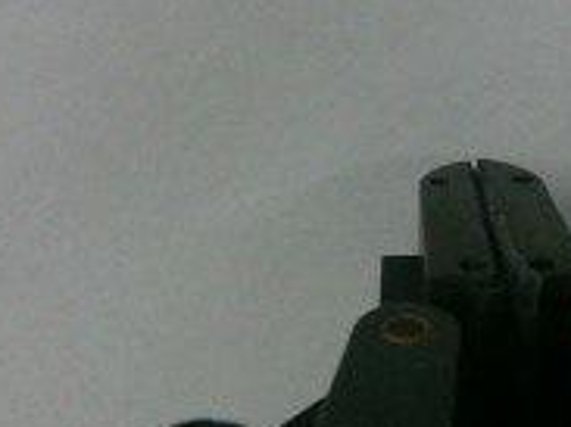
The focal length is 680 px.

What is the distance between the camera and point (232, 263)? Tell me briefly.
12.8 cm.
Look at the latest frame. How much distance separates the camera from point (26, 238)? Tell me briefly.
The camera is 14.6 cm from point (26, 238).
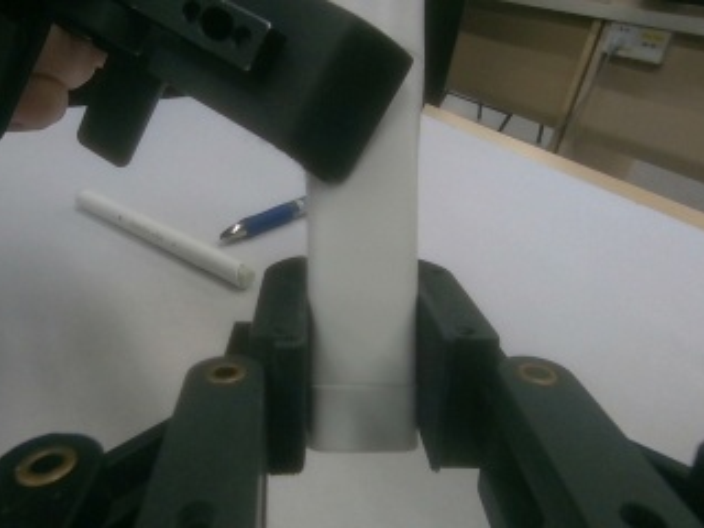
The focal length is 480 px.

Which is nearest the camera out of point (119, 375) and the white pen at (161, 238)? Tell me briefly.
Point (119, 375), it seems.
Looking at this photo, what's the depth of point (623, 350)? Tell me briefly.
Its depth is about 24.9 cm.
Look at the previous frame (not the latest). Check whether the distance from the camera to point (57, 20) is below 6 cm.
No.
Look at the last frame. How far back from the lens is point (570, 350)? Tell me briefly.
The camera is 24.4 cm from point (570, 350).
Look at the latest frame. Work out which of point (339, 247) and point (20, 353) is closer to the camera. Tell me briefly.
Point (339, 247) sits closer.
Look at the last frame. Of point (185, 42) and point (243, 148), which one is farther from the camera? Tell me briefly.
My answer is point (243, 148).
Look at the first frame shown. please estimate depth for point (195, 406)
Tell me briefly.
Estimated at 13.1 cm.
